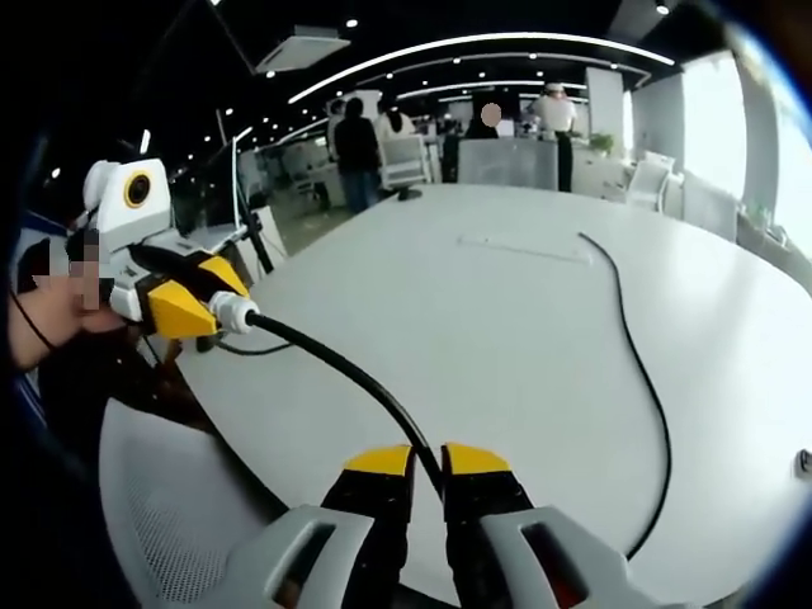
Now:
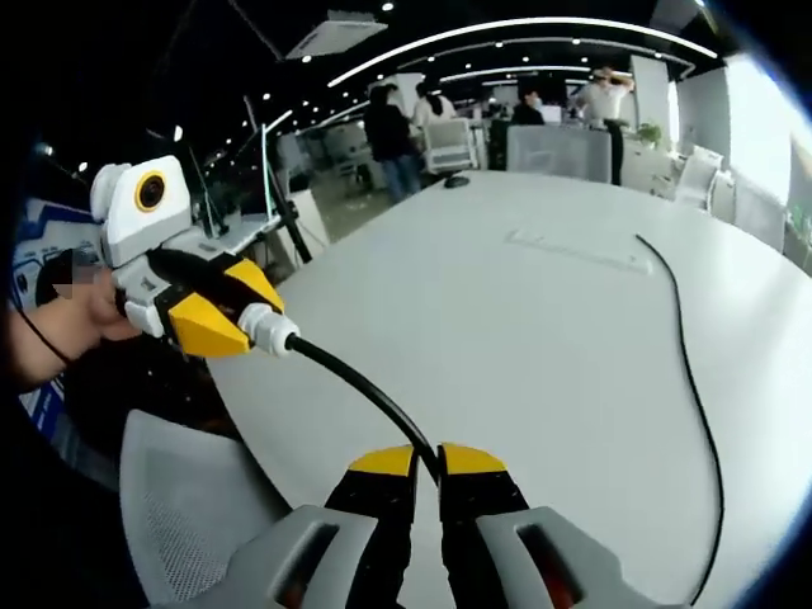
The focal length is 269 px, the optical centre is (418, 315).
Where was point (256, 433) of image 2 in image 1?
[232, 424]
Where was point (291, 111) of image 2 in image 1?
[251, 127]
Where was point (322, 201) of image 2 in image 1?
[280, 220]
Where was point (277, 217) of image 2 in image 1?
[243, 227]
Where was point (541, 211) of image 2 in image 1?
[489, 217]
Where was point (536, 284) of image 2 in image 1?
[484, 277]
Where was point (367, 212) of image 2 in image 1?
[325, 227]
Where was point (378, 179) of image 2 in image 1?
[336, 196]
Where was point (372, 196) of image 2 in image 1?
[328, 214]
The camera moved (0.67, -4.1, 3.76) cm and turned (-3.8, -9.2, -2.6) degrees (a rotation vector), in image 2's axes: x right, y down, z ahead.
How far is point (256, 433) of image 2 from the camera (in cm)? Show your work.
Same point in image 1: (232, 424)
Lens distortion: too large to triangulate
Estimated depth ≈ 29.6 cm
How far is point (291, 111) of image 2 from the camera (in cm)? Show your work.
Same point in image 1: (251, 127)
Lens distortion: too large to triangulate
Estimated depth ≈ 374.4 cm
